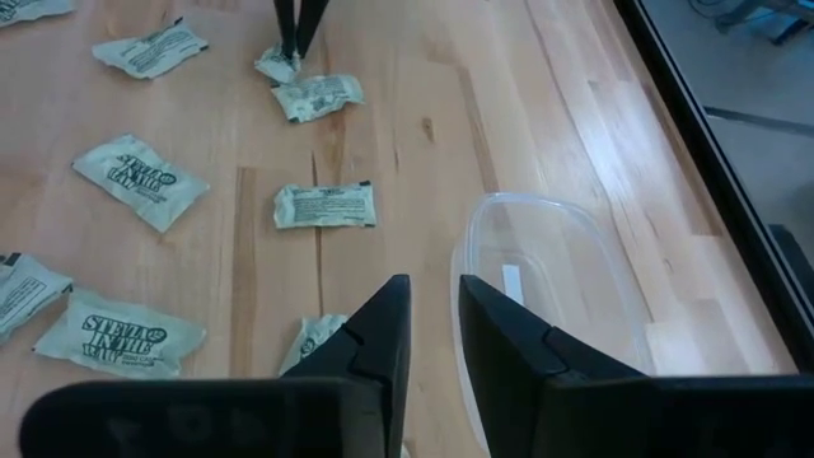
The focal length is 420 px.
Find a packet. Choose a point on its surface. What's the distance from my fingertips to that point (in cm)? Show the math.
Where the fingertips would meet: at (444, 297), depth ≈ 10.9 cm
Packet: at (122, 166), depth ≈ 21.5 cm
Ahead = object depth - fingertip depth = 21.5 - 10.9 = 10.6 cm
Right of the fingertips ≈ -15.8 cm
Down from the fingertips ≈ -5.0 cm
Distance = √(ahead² + right² + down²) = √(10.6² + (-15.8)² + (-5.0)²) = 19.7 cm
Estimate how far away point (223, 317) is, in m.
0.20
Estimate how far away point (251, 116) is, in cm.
25.8
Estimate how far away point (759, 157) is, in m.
2.16
